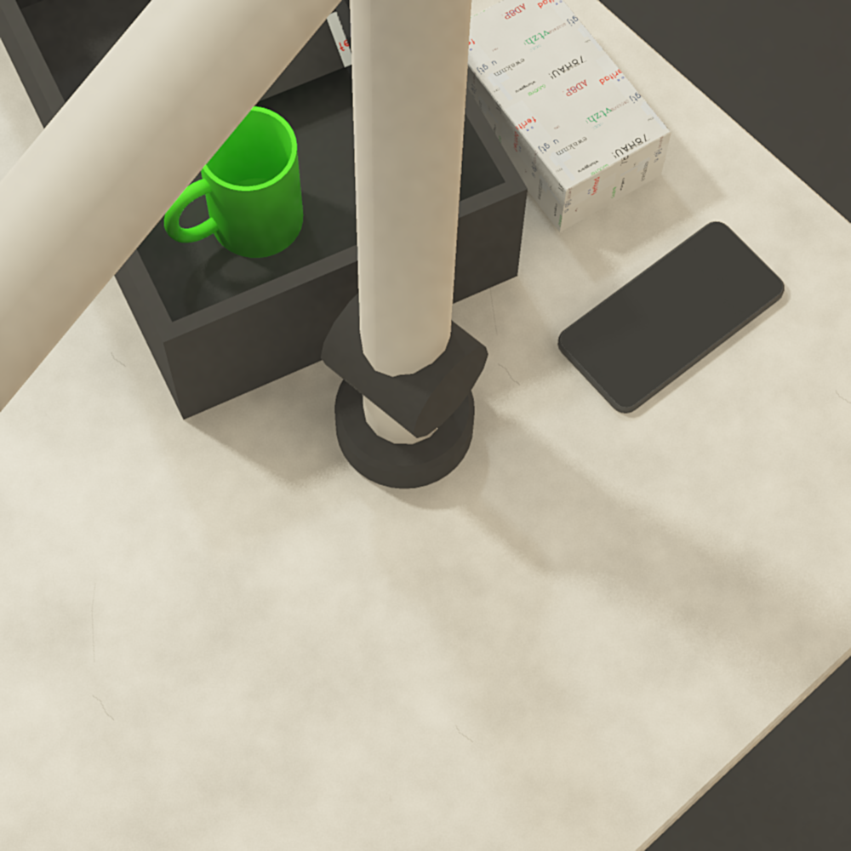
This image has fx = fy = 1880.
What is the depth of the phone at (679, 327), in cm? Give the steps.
Actual size ~ 7.8 cm
Edge pixels: (639, 274), (703, 358)
Apparent size = sqrt((703 - 639)**2 + (358 - 274)**2) = 106 px
Depth = focal length * actual size / apparent size = 1880 * 7.8 / 106 = 138.3 cm
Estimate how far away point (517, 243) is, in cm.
130.3
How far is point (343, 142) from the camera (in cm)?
138.9
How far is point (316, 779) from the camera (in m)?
1.199
